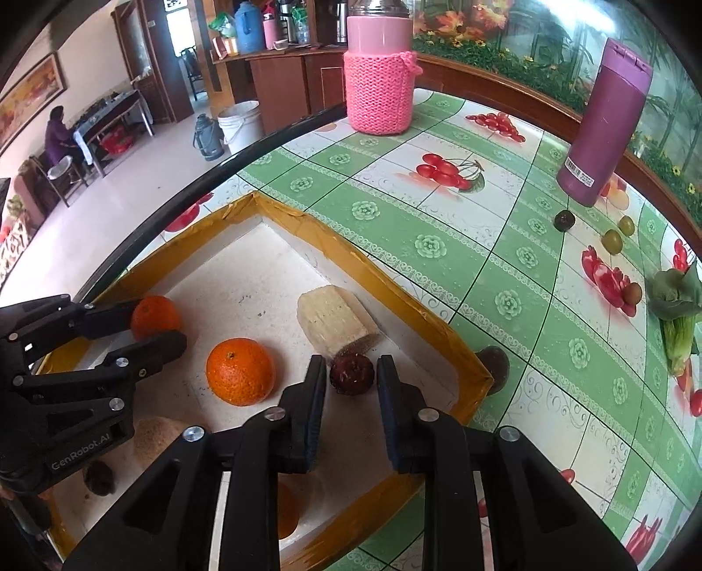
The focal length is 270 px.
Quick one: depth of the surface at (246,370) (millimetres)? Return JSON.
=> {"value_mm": 113}
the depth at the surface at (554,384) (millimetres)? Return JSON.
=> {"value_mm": 125}
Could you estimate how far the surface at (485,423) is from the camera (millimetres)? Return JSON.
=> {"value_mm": 120}
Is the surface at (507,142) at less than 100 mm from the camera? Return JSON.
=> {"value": false}
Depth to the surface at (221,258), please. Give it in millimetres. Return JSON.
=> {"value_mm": 179}
